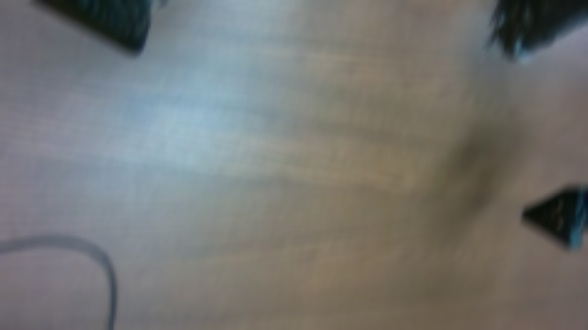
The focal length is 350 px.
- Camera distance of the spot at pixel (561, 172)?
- 28.1 in
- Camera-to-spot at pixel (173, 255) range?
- 18.2 in
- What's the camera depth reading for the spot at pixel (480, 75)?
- 23.1 in
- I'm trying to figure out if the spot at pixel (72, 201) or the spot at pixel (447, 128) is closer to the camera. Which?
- the spot at pixel (72, 201)
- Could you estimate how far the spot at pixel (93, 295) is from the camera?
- 17.3 in
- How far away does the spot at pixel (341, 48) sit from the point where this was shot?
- 19.3 in
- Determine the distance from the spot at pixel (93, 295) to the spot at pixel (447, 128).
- 22.4 in
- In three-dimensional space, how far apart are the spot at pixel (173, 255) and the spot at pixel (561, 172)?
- 30.6 in
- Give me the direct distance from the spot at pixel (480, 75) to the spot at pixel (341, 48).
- 10.8 in
